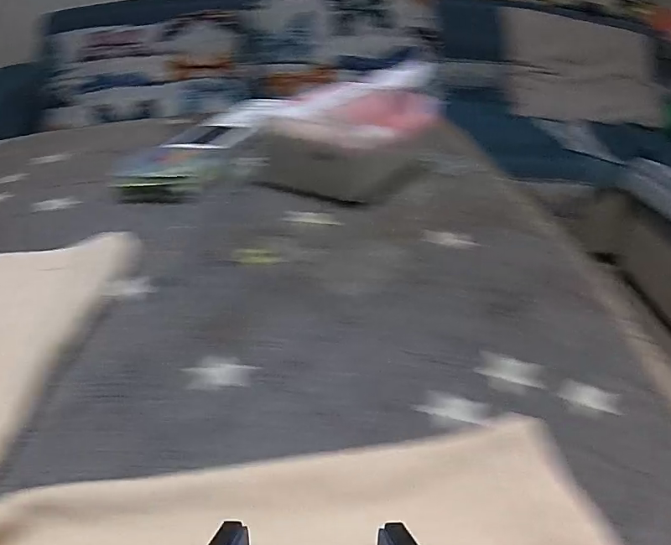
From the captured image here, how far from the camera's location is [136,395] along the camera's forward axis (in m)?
0.250

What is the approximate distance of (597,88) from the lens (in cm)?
202.3

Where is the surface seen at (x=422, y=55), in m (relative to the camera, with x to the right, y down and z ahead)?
(0.288, -0.730, 1.985)

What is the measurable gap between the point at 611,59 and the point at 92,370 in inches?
89.60

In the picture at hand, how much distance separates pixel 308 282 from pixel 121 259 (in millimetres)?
104

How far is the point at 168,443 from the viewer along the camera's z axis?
225 mm

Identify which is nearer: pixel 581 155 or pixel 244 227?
pixel 244 227

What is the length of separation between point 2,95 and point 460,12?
150.3cm

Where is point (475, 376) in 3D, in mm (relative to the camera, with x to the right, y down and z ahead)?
(61, 44, 265)

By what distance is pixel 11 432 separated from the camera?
0.219 meters

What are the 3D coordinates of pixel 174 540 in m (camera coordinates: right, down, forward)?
(-0.051, 0.083, 0.178)

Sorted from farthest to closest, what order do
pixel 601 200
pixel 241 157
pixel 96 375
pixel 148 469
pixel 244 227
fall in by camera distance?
pixel 601 200, pixel 241 157, pixel 244 227, pixel 96 375, pixel 148 469

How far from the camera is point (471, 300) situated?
0.321 metres

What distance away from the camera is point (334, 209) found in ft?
1.369

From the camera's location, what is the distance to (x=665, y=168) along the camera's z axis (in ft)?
5.033

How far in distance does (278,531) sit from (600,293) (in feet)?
0.771

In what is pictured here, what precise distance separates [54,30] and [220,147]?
5.757ft

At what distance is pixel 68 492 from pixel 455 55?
2.153 m

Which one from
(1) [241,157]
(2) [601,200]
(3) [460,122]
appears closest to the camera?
(1) [241,157]

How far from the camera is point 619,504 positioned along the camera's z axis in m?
0.202

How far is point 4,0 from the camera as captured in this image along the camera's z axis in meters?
1.874

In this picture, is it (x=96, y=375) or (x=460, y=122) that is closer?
(x=96, y=375)

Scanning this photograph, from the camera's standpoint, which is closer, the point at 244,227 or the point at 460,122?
the point at 244,227
